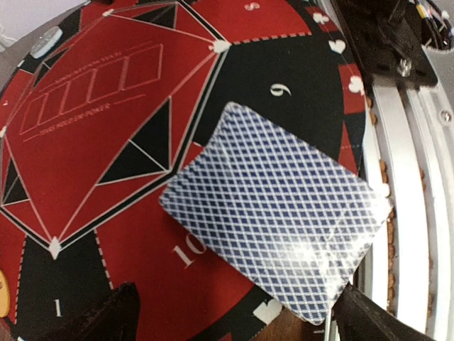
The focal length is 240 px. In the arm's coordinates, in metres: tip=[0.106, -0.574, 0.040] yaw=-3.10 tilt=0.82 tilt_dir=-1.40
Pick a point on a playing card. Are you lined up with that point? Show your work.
Playing card: pixel (277, 213)
Going straight down, the gripper lands at: (242, 293)
Error right in the image ~ 0.019 m
Error up in the image ~ 0.037 m
Image right, in the arm's axes = (cos(yaw), sin(yaw)) = (cos(-3.10), sin(-3.10)) = (-0.999, -0.042)
Image up, in the arm's axes = (-sin(yaw), cos(yaw)) = (0.042, -0.999)
Move = error right * image right + error up * image up = 0.019 * (-0.999, -0.042) + 0.037 * (0.042, -0.999) = (-0.017, -0.038) m
New position = tip + move = (0.106, -0.574) + (-0.017, -0.038) = (0.089, -0.612) m
Distance to move = sqrt((-0.017)**2 + (-0.038)**2) = 0.042 m
Lined up (within 0.02 m)? 0.042 >= 0.02, so no
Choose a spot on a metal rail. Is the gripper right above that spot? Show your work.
Metal rail: pixel (411, 213)
Going straight down, the gripper lands at: (242, 293)
Error right in the image ~ 0.102 m
Error up in the image ~ 0.037 m
Image right, in the arm's axes = (cos(yaw), sin(yaw)) = (cos(-3.10), sin(-3.10)) = (-0.999, -0.042)
Image up, in the arm's axes = (-sin(yaw), cos(yaw)) = (0.042, -0.999)
Move = error right * image right + error up * image up = 0.102 * (-0.999, -0.042) + 0.037 * (0.042, -0.999) = (-0.100, -0.041) m
New position = tip + move = (0.106, -0.574) + (-0.100, -0.041) = (0.006, -0.615) m
Distance to move = sqrt((-0.100)**2 + (-0.041)**2) = 0.108 m
Lined up (within 0.02 m)? 0.108 >= 0.02, so no
